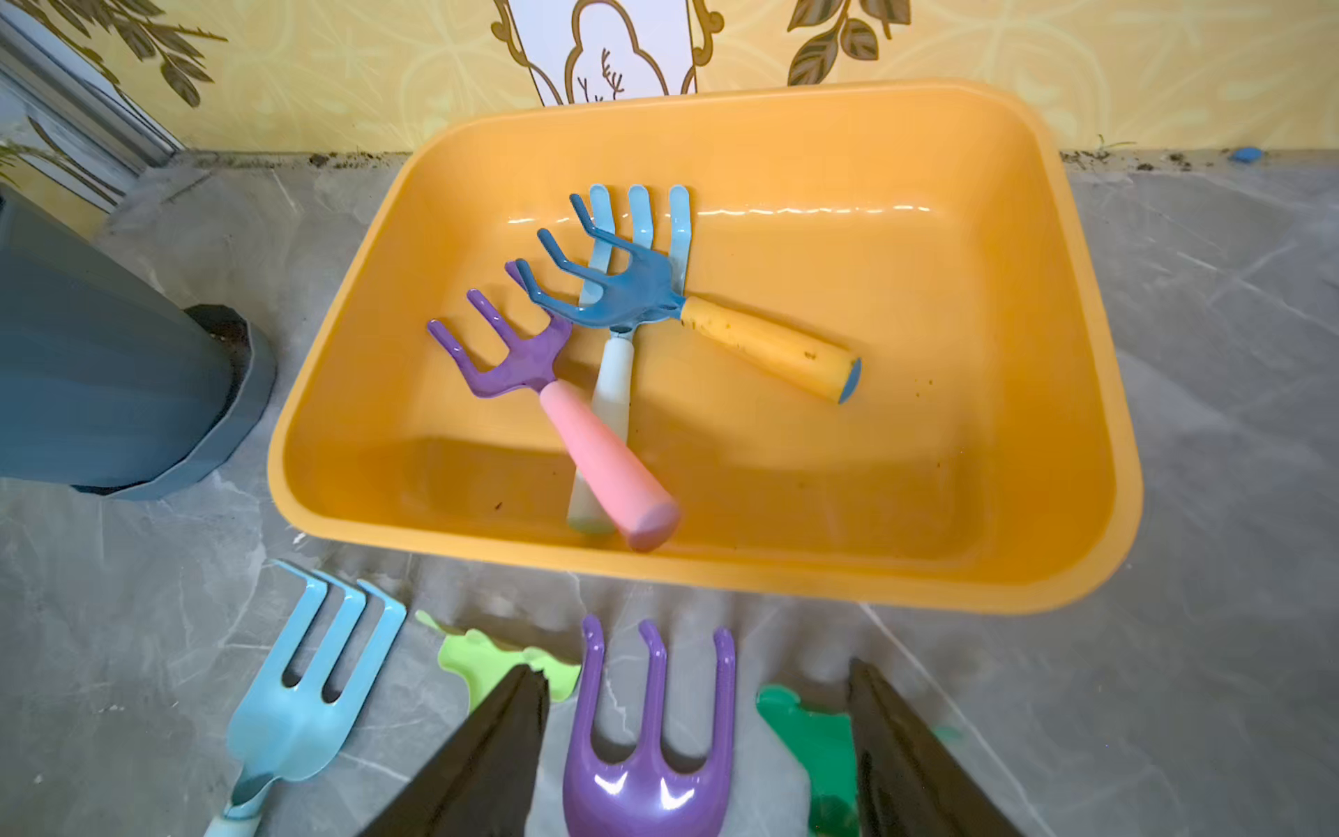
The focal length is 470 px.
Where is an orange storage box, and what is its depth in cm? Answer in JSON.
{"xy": [942, 363], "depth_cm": 25.7}
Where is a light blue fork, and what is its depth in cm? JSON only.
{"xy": [637, 217], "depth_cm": 31.0}
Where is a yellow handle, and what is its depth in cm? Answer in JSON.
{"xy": [770, 348], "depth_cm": 25.6}
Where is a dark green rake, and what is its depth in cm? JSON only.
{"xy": [804, 731], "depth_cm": 20.2}
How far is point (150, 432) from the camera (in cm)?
27.5
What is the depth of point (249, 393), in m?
0.31
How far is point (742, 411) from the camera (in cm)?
26.3
